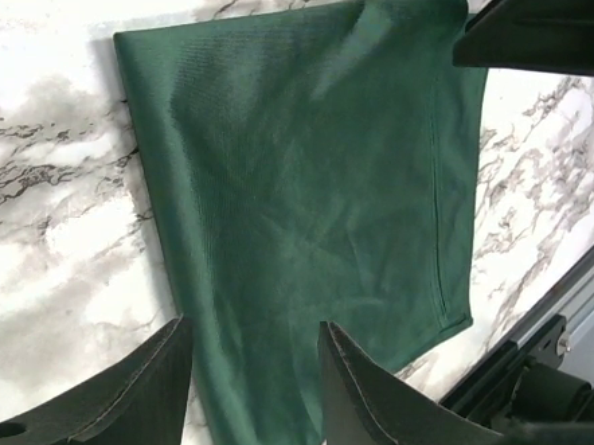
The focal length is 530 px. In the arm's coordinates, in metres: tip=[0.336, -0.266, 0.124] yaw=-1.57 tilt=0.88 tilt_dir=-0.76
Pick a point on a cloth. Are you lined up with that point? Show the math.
Cloth: at (307, 136)
Going straight down, the gripper lands at: (104, 258)
Offset right in the picture: about 0.113 m
Offset up in the picture: about 0.049 m
Picture right, in the arm's axes = (cos(yaw), sin(yaw)) = (cos(-1.57), sin(-1.57)) = (0.001, -1.000)
Picture up, in the arm's axes = (-sin(yaw), cos(yaw)) = (1.000, 0.001)
Move = offset right * picture right + offset up * picture up = 0.113 * (0.001, -1.000) + 0.049 * (1.000, 0.001) = (0.049, -0.113) m
Target = tip + move = (0.336, -0.266) + (0.049, -0.113) = (0.385, -0.379) m
Length of the move = sqrt(0.049^2 + (-0.113)^2) = 0.123 m
Lined up (within 0.02 m)? 0.123 >= 0.02, so no
